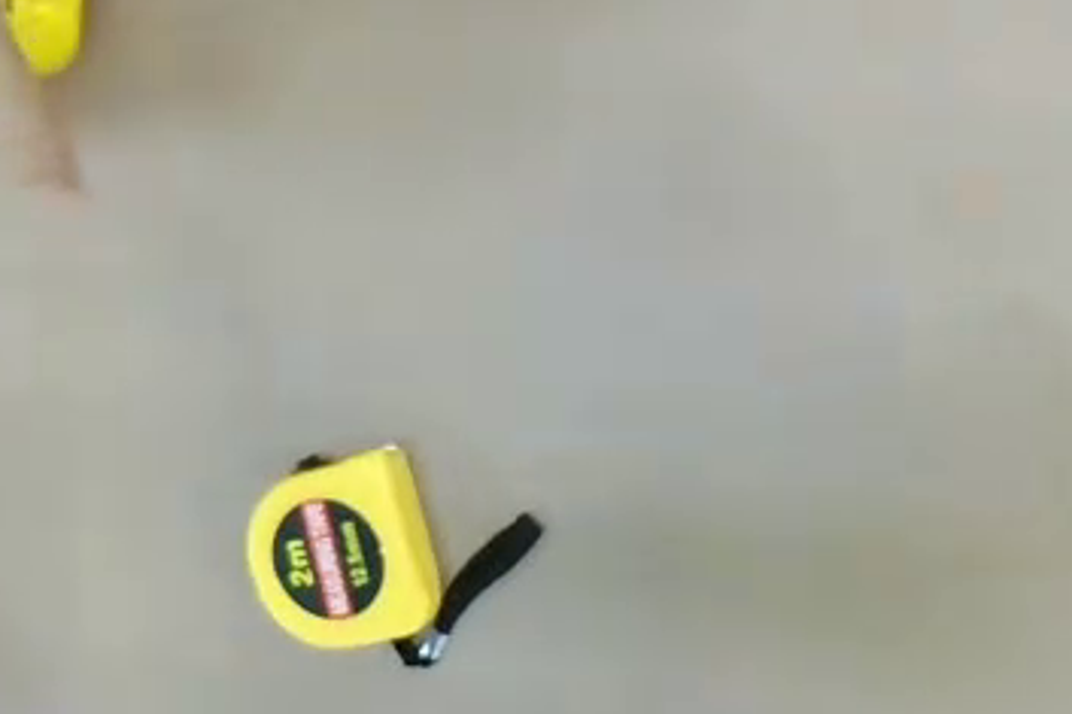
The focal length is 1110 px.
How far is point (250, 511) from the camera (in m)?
0.37
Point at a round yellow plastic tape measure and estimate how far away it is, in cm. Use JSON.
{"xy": [341, 563], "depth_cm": 34.2}
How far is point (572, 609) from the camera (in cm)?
34.4
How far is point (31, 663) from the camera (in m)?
0.42
